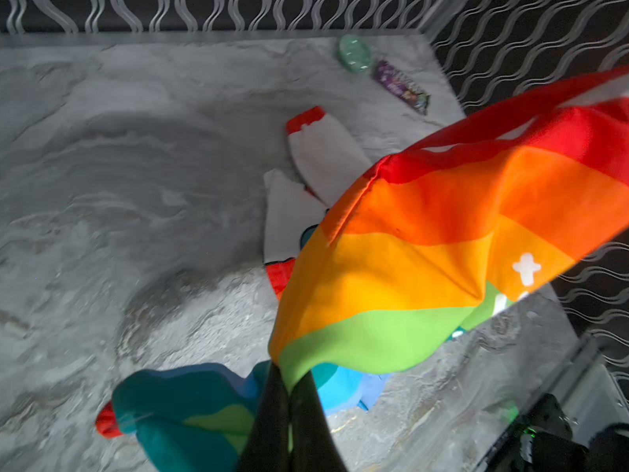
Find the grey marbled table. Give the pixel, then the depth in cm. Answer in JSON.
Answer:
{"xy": [85, 205], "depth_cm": 27.8}

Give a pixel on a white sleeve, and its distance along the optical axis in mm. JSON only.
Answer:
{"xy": [320, 150], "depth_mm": 431}

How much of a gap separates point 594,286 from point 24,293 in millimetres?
920

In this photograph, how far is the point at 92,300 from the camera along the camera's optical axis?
26.4 cm

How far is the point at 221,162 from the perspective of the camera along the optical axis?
14.00 inches

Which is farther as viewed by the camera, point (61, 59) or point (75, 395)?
point (61, 59)

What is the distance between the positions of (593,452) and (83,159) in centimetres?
75.7

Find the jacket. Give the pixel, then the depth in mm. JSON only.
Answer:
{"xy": [432, 253], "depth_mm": 118}

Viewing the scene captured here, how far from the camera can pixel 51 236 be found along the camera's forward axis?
259 millimetres

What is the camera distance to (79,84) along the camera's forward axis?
29.9 cm

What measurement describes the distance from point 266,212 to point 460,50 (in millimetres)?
631

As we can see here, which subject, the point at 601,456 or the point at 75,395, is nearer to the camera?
the point at 75,395

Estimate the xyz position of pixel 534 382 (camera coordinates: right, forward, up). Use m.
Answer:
(0.385, 0.512, -0.240)

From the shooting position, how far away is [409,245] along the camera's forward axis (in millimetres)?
118

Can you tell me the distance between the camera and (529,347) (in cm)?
52.8

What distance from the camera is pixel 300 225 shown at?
386 millimetres

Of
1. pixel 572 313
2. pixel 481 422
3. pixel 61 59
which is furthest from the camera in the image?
pixel 572 313

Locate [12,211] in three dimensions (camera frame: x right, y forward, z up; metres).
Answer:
(-0.316, 0.249, 0.023)

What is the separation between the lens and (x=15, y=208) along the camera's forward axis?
0.251 metres

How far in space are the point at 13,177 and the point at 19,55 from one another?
0.491 ft
